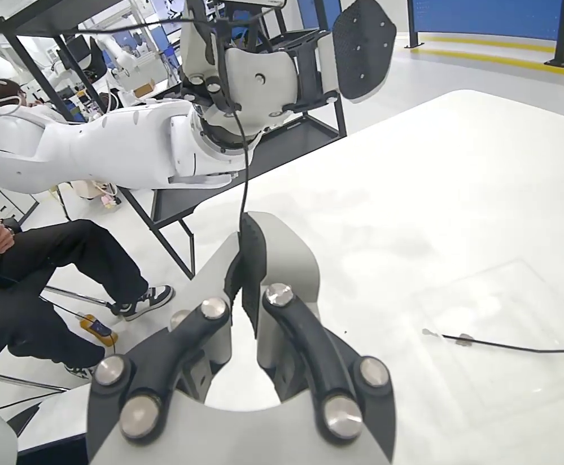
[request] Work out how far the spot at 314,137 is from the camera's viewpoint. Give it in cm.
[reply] 102.6 centimeters
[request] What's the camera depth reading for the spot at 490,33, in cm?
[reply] 206.5 centimeters
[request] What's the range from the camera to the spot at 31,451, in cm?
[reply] 46.2 centimeters
